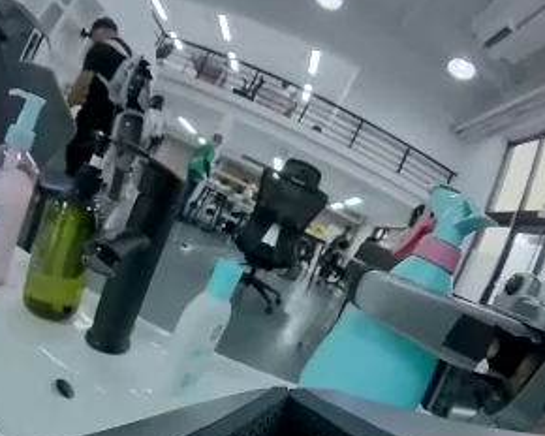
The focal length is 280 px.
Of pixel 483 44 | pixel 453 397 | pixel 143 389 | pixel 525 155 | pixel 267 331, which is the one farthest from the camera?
pixel 525 155

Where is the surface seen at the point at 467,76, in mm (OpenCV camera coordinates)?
(3507, -2688, 4391)

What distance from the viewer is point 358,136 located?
5.732m

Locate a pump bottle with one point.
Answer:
(4, 213)

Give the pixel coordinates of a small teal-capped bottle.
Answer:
(203,318)

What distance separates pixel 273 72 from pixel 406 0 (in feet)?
10.616

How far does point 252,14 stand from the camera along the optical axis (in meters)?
5.447

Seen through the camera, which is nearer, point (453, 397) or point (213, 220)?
point (453, 397)

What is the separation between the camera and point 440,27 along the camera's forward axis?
4206mm

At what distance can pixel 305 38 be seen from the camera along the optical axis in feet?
18.113

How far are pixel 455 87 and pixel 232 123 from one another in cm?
463.9

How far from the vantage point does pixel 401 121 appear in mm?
5581

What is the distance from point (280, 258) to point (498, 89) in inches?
227.19

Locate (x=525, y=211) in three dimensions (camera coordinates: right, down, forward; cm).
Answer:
(425.1, -21.6, 386.2)

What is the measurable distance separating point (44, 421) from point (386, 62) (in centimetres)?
662.5

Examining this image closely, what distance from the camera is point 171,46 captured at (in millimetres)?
5992

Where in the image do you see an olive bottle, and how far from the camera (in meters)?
(59, 254), 0.226 meters

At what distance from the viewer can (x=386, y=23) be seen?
4.686 metres

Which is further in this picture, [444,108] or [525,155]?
[444,108]

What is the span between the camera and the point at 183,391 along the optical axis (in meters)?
0.218
